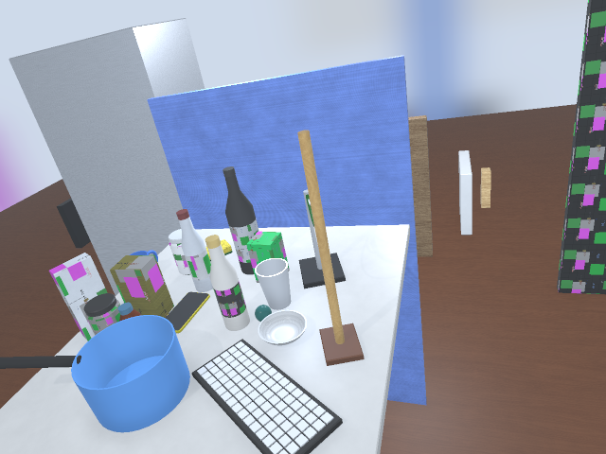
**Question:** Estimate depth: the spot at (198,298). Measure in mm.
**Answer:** 1102 mm

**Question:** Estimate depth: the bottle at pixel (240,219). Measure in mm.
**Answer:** 1099 mm

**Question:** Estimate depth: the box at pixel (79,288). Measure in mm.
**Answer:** 982 mm

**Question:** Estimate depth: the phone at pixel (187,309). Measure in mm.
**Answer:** 1065 mm

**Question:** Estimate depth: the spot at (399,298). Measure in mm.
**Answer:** 988 mm

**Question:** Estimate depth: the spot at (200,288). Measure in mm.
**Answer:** 1135 mm

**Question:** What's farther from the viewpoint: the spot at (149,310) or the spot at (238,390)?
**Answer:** The spot at (149,310)

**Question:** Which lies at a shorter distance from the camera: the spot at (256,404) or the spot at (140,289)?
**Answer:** The spot at (256,404)

